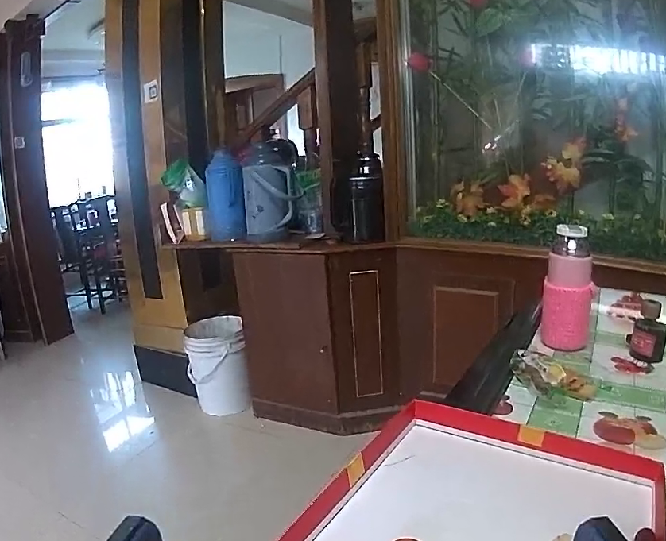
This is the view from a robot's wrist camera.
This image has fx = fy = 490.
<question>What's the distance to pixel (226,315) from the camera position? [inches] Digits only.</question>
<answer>89.8</answer>
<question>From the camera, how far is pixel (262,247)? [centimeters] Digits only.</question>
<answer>175.2</answer>
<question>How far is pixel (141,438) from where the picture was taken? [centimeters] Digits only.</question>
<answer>187.4</answer>
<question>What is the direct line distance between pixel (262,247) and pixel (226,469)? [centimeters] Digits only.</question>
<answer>81.2</answer>
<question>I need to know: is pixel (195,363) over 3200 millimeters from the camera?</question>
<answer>No</answer>
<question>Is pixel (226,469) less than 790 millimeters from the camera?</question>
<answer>No</answer>
